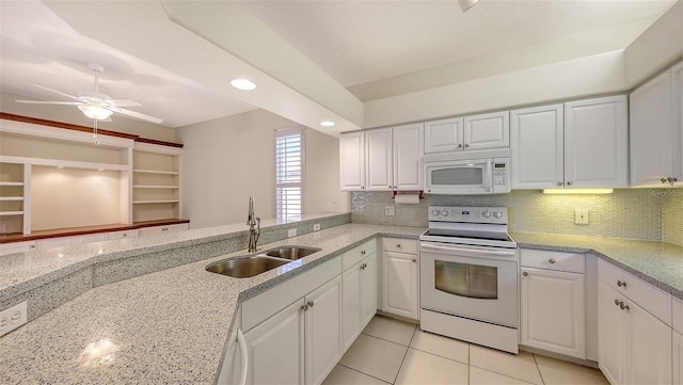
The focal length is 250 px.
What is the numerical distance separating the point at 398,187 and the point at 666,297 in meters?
1.91

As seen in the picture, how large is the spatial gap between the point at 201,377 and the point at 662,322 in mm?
2016

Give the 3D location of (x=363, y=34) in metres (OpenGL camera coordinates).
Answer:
(0.19, 1.39, -2.18)

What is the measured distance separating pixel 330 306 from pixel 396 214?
1.62 metres

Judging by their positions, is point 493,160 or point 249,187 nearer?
point 493,160

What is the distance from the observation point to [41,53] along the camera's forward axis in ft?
7.86

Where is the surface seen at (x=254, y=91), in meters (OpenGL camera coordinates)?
(-0.64, 0.75, -1.82)

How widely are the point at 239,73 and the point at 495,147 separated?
2244 millimetres

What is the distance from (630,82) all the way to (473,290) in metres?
1.96

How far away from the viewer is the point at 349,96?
2.63 metres

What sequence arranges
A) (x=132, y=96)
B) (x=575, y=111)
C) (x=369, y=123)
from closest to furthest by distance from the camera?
(x=575, y=111) → (x=369, y=123) → (x=132, y=96)

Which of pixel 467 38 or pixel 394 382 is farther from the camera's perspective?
pixel 467 38

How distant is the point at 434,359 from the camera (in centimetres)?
200

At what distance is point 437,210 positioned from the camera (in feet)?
8.62

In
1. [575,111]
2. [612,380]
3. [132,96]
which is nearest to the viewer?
[612,380]

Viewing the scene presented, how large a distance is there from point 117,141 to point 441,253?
5.01 meters

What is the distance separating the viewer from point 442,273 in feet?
7.48

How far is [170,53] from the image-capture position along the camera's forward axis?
134 cm

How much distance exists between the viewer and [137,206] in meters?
4.60

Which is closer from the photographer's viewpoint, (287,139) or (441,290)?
(441,290)

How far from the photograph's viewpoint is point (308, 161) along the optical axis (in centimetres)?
359

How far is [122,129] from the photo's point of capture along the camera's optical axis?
436cm

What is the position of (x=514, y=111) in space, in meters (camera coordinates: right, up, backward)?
(1.58, 0.74, -2.25)
